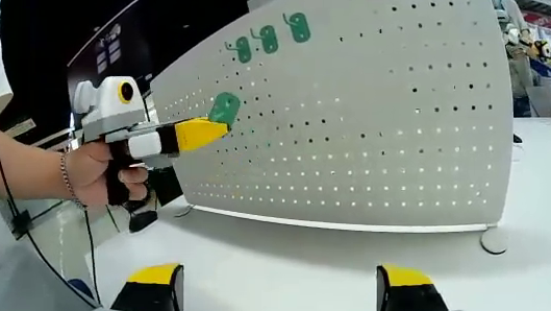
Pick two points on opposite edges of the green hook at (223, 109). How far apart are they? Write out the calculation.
True size ≈ 3.1 cm
Endpoints: (218, 122), (231, 92)
Size in pixels = sqrt((231 - 218)^2 + (122 - 92)^2) = 33 px
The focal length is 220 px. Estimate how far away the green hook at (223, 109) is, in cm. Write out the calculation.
Depth = focal length * true size / size in pixels = 220 * 3.1 / 33 = 20.7 cm
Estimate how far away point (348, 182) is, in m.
0.311
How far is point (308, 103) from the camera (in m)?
0.299
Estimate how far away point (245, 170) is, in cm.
41.6
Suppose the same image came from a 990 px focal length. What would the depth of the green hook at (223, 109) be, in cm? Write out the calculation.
Depth = focal length * true size / size in pixels = 990 * 3.1 / 33 = 93.0 cm
